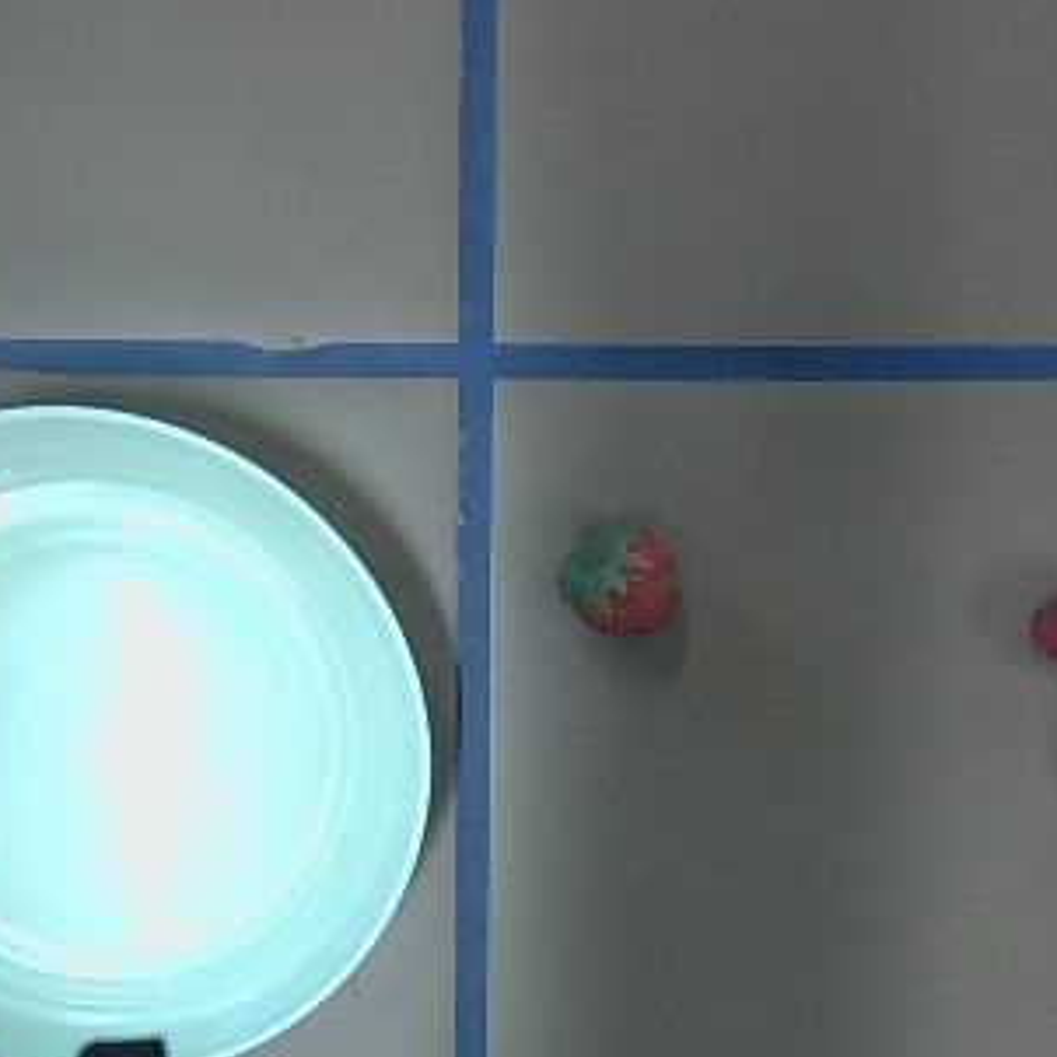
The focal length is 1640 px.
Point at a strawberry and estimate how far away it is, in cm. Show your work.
Position in the image: (621, 572)
Edge pixels: (561, 581), (677, 581)
Apparent size = 677 − 561 = 116 px
Real size ≈ 3.2 cm
Distance from the camera = focal length × real size ÷ apparent size = 1640 × 3.2 ÷ 116 = 45.2 cm
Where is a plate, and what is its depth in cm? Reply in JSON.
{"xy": [82, 726], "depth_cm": 47.6}
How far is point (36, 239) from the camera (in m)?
0.448
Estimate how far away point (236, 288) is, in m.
0.451
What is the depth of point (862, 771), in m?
0.486
